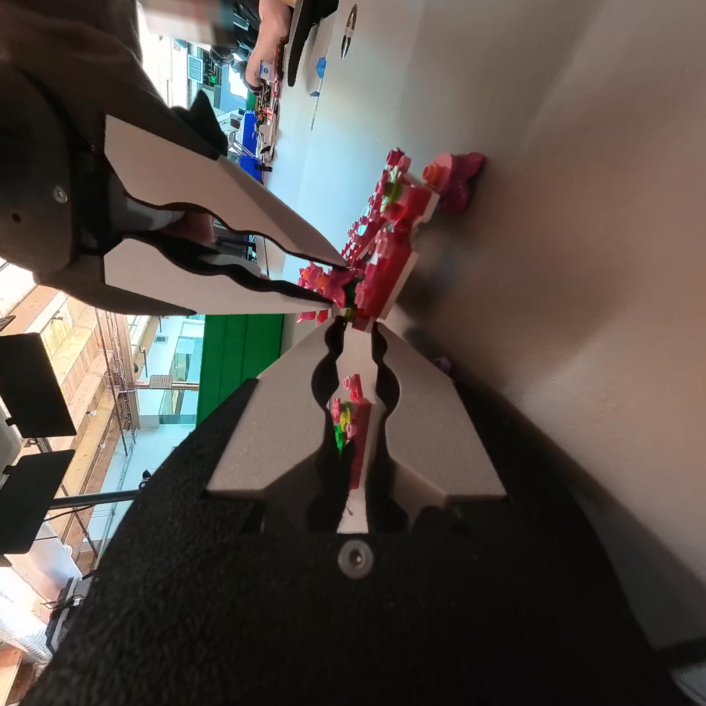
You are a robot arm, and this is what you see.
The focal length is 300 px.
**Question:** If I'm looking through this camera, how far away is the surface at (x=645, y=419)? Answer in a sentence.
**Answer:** The surface at (x=645, y=419) has a depth from the camera of 6.1 centimetres.

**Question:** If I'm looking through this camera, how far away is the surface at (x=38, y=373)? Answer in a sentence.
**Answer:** The surface at (x=38, y=373) has a depth from the camera of 46.7 centimetres.

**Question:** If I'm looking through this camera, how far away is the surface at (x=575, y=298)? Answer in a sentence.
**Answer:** The surface at (x=575, y=298) has a depth from the camera of 7.5 centimetres.

